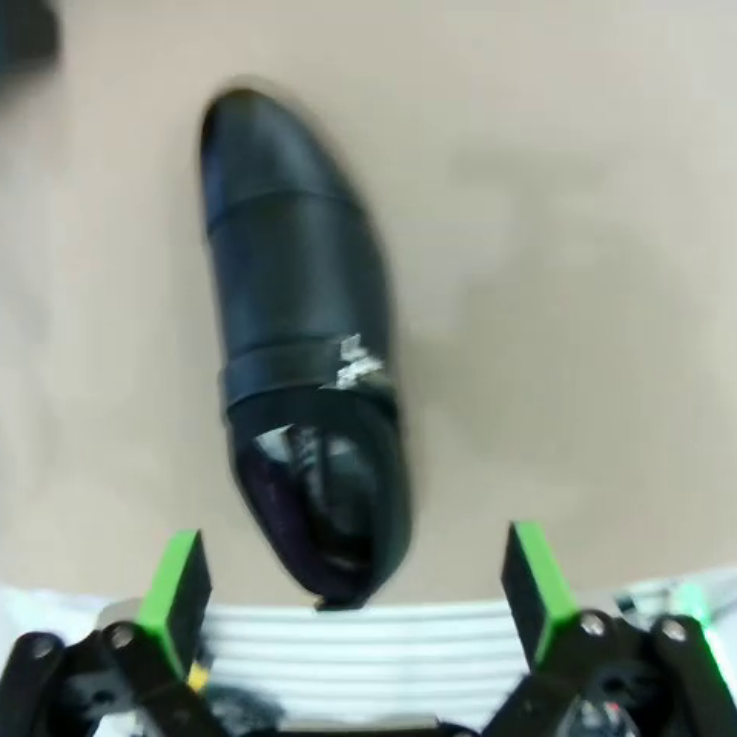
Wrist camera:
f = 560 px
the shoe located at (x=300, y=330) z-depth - 24.0 cm
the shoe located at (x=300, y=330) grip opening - 8.0 cm
